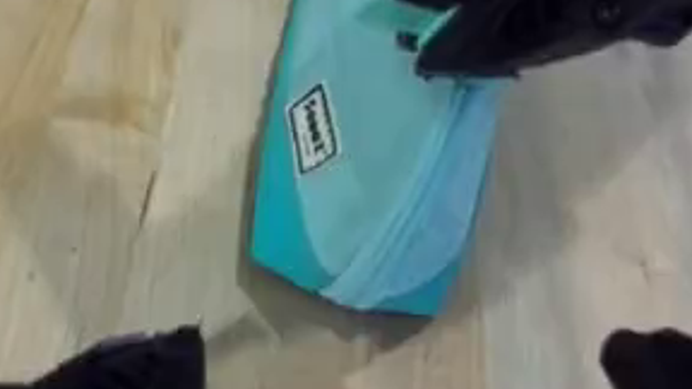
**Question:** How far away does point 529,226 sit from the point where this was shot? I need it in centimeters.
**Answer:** 38.7 centimeters or so.

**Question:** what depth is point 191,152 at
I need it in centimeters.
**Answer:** Point 191,152 sits about 35.6 centimeters away.

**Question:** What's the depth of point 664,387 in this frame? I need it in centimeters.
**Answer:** Depth: 18.5 centimeters.

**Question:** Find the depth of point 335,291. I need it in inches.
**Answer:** Roughly 12.0 inches from the viewpoint.

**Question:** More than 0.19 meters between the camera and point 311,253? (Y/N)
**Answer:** Y

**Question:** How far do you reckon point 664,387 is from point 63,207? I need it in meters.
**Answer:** I get 0.220 meters.

